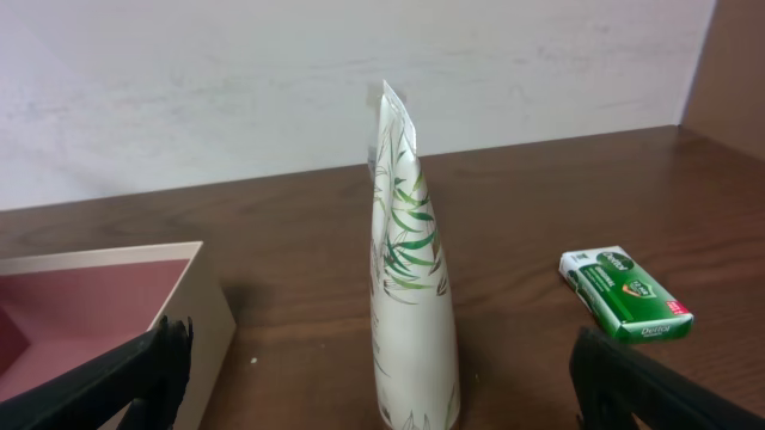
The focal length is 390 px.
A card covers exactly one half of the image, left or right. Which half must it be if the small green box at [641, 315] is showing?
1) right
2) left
2
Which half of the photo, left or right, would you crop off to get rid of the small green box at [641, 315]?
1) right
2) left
1
